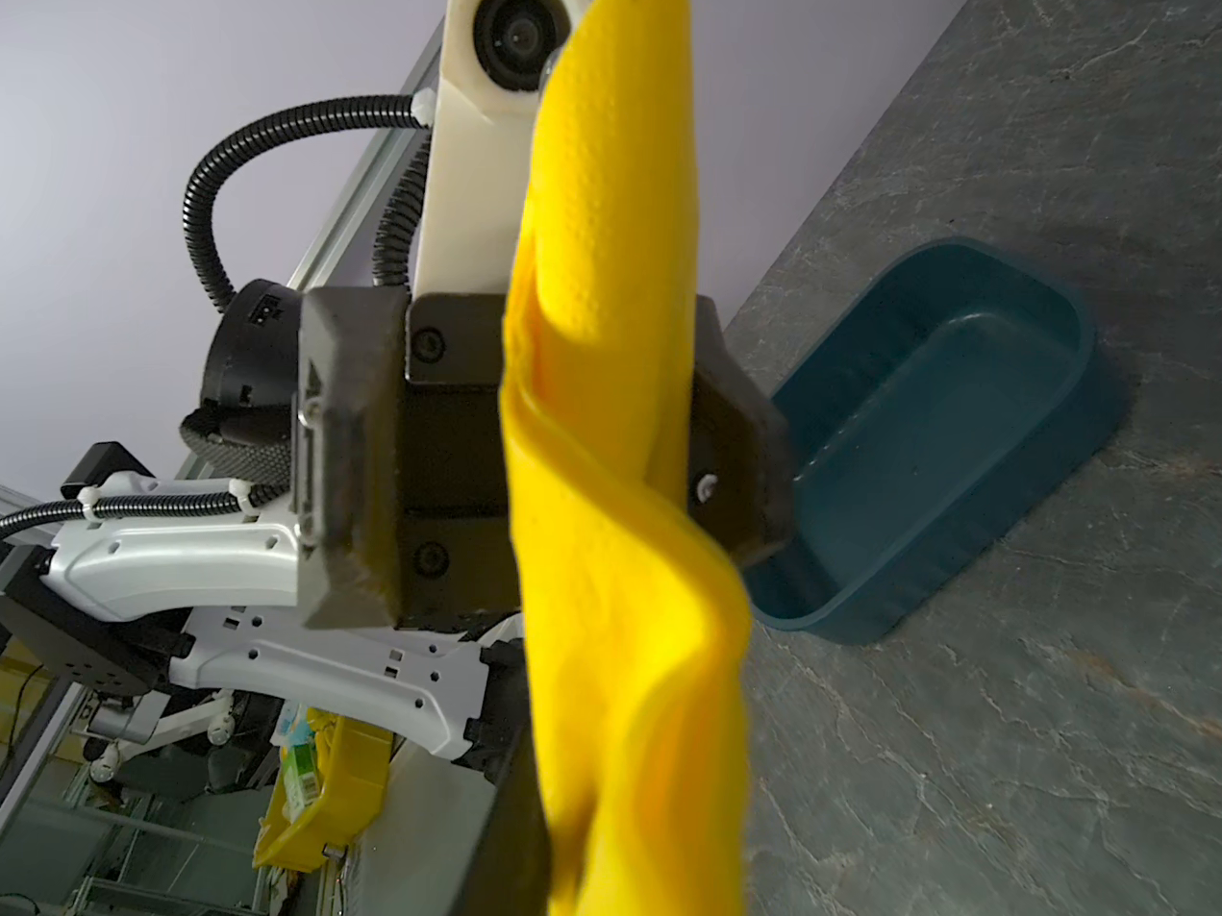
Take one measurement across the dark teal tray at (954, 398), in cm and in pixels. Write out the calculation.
Actual span ≈ 16.5 cm
Edge pixels: (817, 345), (992, 541)
Apparent span = √((992 - 817)² + (541 - 345)²) = 263 px
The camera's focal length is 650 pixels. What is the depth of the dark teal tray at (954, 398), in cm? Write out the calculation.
Depth = focal length · actual span / apparent span = 650 · 16.5 / 263 = 40.8 cm
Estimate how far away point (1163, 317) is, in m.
0.35
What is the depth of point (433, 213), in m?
0.15
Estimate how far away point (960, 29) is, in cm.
61.5
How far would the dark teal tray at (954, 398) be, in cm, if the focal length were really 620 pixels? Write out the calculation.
Depth = focal length · actual span / apparent span = 620 · 16.5 / 263 = 38.9 cm
